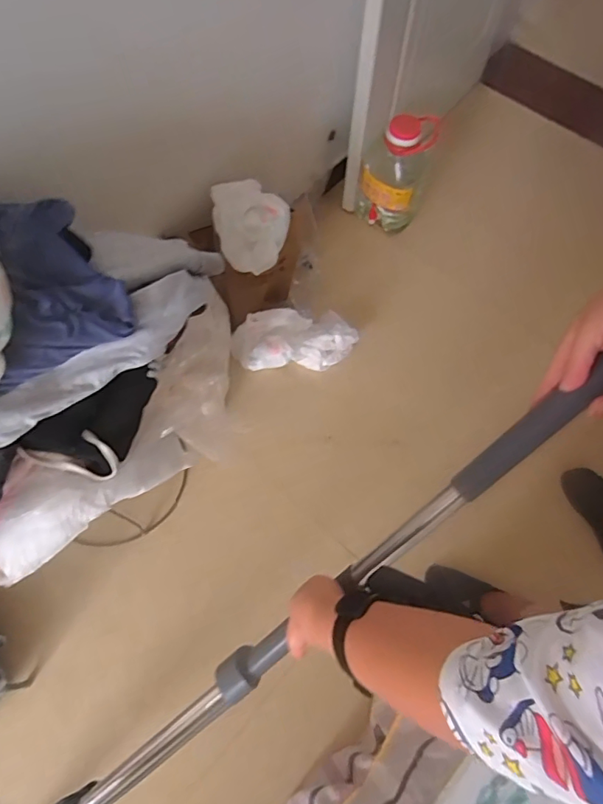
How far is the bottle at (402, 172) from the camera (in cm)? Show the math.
Edges: (423, 115), (388, 233)
Real size ≈ 33.7 cm
Size in the image = √((423 - 388)² + (233 - 115)²) = 123 px
Focal length ≈ 490 px
Depth = focal length × real size / size in the image = 490 × 33.7 / 123 = 134.3 cm
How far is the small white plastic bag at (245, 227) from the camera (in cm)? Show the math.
Edges: (253, 179), (253, 275)
Real size ≈ 21.2 cm
Size in the image = 275 - 179 = 96 px
Depth = focal length × real size / size in the image = 490 × 21.2 / 96 = 108.2 cm
